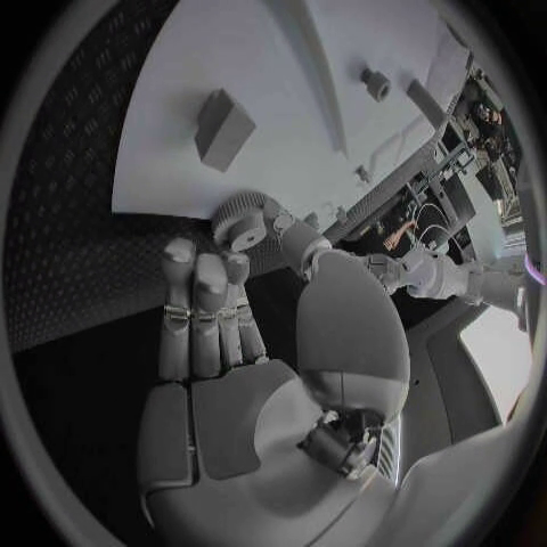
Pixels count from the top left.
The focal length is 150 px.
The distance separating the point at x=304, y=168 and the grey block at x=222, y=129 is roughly 10.5 centimetres.
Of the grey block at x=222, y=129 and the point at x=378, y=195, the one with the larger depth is the point at x=378, y=195.
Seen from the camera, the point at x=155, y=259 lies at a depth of 12.4 centimetres.
